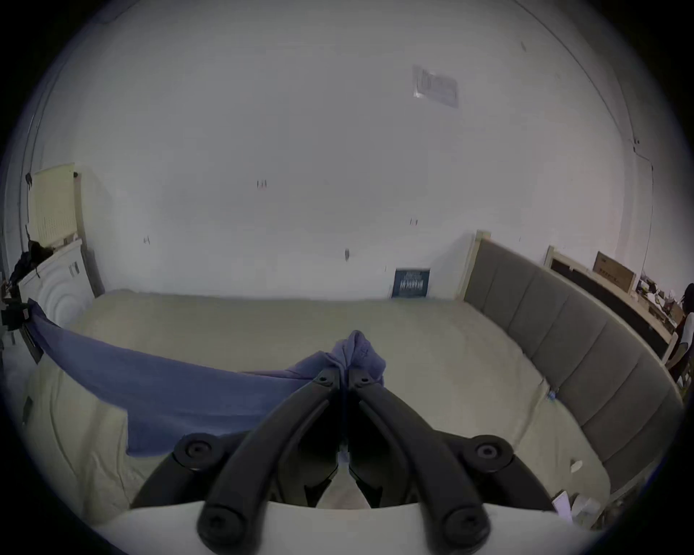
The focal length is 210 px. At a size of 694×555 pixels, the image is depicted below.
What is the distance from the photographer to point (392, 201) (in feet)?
2.50

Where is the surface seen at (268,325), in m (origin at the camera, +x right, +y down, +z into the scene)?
(-0.269, 0.163, 0.659)

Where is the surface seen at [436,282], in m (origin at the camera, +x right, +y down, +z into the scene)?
(0.438, 0.021, 0.946)

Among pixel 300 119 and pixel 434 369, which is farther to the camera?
pixel 300 119

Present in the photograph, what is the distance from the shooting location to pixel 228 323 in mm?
639

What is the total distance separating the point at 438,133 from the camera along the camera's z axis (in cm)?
65.4

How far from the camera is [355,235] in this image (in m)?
0.80

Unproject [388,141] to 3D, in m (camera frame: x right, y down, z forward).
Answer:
(0.157, -0.516, 0.660)

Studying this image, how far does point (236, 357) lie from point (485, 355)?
0.75m

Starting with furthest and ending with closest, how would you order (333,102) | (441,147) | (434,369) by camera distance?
1. (441,147)
2. (333,102)
3. (434,369)

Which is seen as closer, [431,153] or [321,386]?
[321,386]

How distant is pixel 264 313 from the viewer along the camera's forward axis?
0.72 metres

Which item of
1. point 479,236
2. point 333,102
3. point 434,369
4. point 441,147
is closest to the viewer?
point 434,369

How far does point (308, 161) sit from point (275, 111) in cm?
24.5

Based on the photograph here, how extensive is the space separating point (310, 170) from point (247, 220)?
307mm

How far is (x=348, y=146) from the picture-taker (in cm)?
65.3

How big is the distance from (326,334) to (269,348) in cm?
18.9

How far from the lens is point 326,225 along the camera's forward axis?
77.1 cm

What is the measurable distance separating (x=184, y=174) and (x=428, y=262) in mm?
1131

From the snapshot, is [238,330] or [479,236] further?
[479,236]

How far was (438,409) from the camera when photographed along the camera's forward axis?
384mm

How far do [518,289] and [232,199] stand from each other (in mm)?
1105

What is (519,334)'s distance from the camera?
525 millimetres
